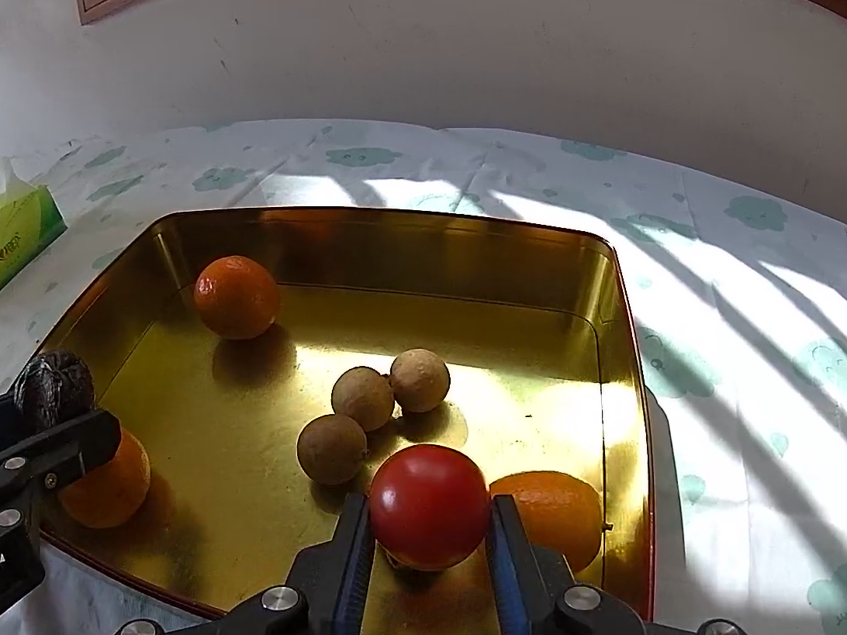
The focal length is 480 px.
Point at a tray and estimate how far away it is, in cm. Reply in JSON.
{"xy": [523, 309], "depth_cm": 23.1}
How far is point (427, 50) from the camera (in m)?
0.459
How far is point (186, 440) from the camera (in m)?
0.185
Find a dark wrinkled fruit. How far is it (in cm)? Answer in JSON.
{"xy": [53, 389], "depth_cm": 12.4}
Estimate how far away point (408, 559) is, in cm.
10.3
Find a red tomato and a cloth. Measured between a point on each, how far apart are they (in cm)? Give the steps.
Red tomato: at (429, 495), depth ≈ 10.3 cm
Cloth: at (800, 540), depth ≈ 14.4 cm
Difference across the image ≈ 15.6 cm
Depth difference = 14.4 − 10.3 = 4.1 cm
Total distance = √(difference across the image² + depth difference²) = √(15.6² + 4.1²) = 16.1 cm
